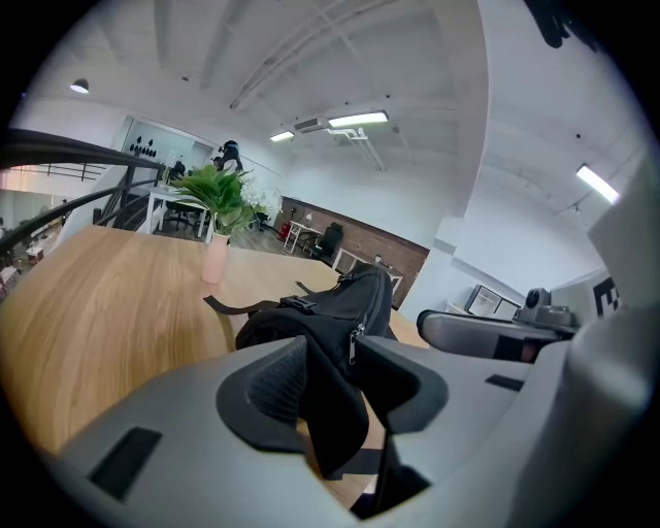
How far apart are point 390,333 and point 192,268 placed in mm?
610

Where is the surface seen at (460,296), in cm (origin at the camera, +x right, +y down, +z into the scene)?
(221.9, 57.3, 217.2)

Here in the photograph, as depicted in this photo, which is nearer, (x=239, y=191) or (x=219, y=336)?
(x=219, y=336)

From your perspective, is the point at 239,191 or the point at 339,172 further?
the point at 339,172

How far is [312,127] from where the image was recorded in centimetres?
264.2

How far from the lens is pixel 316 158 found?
4.396 meters

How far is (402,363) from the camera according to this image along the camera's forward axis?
6.8cm

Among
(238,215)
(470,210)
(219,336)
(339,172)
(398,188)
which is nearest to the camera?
(219,336)

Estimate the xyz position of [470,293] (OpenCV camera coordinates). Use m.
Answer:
(2.367, 0.514, 2.075)

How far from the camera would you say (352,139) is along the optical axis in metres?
2.518

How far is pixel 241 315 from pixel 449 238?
297.9 cm

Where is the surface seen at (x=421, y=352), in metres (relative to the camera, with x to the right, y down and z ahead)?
(0.051, 0.050, 0.073)

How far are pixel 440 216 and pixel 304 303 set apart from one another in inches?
126.55

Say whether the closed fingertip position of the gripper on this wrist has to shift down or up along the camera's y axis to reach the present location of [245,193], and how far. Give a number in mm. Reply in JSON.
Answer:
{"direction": "up", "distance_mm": 195}

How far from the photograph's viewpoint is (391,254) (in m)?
3.090

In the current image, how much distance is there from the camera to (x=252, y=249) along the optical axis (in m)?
2.927

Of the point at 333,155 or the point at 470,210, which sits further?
the point at 333,155

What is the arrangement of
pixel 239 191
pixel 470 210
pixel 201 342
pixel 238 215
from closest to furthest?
pixel 201 342 → pixel 239 191 → pixel 238 215 → pixel 470 210

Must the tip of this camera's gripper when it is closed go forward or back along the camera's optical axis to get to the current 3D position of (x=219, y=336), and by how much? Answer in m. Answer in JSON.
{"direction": "forward", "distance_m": 0.111}

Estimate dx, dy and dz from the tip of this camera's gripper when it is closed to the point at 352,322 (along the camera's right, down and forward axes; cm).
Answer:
(1.5, 0.9, 4.7)

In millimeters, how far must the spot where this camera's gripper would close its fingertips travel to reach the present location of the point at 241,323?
257

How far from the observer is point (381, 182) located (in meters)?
3.210

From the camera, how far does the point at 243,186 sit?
276 millimetres

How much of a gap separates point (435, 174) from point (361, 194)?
167.1cm

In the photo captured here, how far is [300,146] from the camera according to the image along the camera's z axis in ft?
14.076

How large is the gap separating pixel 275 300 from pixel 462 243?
117.86 inches

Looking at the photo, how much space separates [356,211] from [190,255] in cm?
351.6
